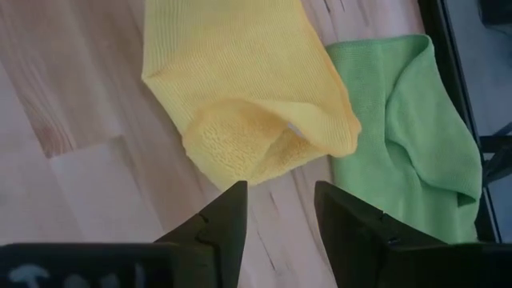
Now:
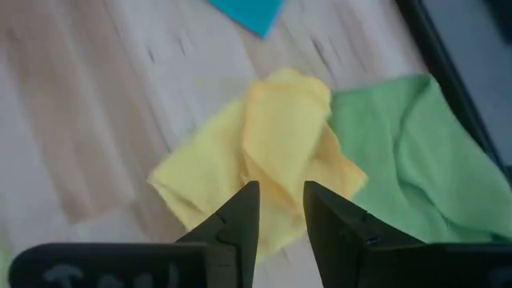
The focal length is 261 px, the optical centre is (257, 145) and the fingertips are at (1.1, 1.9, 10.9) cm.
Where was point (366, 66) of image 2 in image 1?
[369, 18]
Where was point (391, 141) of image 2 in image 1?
[384, 99]
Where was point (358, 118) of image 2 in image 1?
[355, 72]
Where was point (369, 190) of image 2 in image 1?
[358, 144]
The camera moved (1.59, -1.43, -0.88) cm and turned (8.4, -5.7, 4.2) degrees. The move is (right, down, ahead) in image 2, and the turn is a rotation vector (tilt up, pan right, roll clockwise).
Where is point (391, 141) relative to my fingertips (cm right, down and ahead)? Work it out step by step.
Match in image 1: (384, 99)
Lens distortion: small
Corrected for the turn = (384, 99) rotated by (-8.4, 5.7, -4.2) degrees = (413, 126)
Parallax in x = 413 - 391 = 22 px
Pixels from centre = 413 - 257 = 156 px
Depth = (focal length * move right - pixels from centre * move ahead) / parallax = (261 * 1.59 - 156 * (-0.88)) / 22 = (414.99 - (-137.28)) / 22 = 552.27 / 22 = 25.1 cm
Right of the camera = (x - centre x) * depth / focal length = (391 - 257) * 25.1 / 261 = 12.9 cm
Down from the camera = (y - centre y) * depth / focal length = (141 - 145) * 25.1 / 261 = -0.4 cm
From the fingertips = (right, down, depth) - fingertips = (12.9, -0.4, 25.1) - (1.1, 1.9, 10.9) = (11.8, -2.3, 14.2) cm
Between the fingers? no
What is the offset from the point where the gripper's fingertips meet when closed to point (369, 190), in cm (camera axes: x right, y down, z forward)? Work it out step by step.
Match in image 1: (358, 144)
Lens distortion: small
Corrected for the turn = (358, 144) rotated by (-8.4, 5.7, -4.2) degrees = (391, 175)
Parallax in x = 391 - 369 = 22 px
Pixels from centre = 391 - 257 = 134 px
Depth = (focal length * move right - pixels from centre * move ahead) / parallax = (261 * 1.59 - 134 * (-0.88)) / 22 = (414.99 - (-117.92)) / 22 = 532.91 / 22 = 24.2 cm
Right of the camera = (x - centre x) * depth / focal length = (369 - 257) * 24.2 / 261 = 10.4 cm
Down from the camera = (y - centre y) * depth / focal length = (190 - 145) * 24.2 / 261 = 4.2 cm
From the fingertips = (right, down, depth) - fingertips = (10.4, 4.2, 24.2) - (1.1, 1.9, 10.9) = (9.3, 2.3, 13.3) cm
Between the fingers? no
